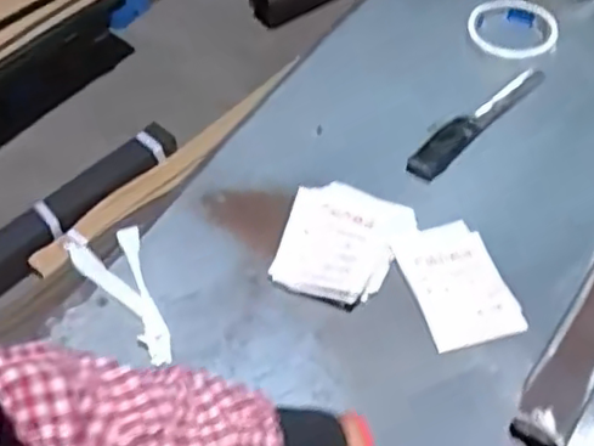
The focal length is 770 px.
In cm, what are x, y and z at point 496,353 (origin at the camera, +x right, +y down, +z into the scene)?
(15.6, 10.2, 61.0)

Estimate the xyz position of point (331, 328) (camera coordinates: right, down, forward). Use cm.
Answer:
(2.8, 8.8, 64.0)

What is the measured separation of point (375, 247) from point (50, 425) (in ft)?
1.319

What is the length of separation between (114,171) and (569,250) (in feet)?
4.194

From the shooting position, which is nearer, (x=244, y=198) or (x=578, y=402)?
(x=578, y=402)

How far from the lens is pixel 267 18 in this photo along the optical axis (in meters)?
0.887

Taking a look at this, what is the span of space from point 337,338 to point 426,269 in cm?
10.1

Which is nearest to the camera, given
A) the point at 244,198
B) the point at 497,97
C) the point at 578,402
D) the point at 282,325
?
the point at 578,402

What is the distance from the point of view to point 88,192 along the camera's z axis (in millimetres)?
1759

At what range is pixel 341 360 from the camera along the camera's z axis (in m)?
0.622

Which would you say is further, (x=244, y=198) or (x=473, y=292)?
(x=244, y=198)

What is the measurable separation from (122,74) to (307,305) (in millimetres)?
1637

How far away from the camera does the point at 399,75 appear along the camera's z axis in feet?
2.662

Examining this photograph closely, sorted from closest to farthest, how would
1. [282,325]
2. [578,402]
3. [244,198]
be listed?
[578,402]
[282,325]
[244,198]

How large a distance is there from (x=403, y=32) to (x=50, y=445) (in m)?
0.650

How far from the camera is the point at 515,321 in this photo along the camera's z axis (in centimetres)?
63.4

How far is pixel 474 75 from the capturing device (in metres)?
0.823

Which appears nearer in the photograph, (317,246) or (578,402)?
(578,402)

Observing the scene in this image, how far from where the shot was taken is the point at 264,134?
0.787 meters

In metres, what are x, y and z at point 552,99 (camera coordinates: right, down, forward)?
(0.261, -0.127, 0.805)

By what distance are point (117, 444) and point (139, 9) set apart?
7.480ft

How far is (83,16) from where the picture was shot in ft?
6.349

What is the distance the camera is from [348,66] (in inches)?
32.42
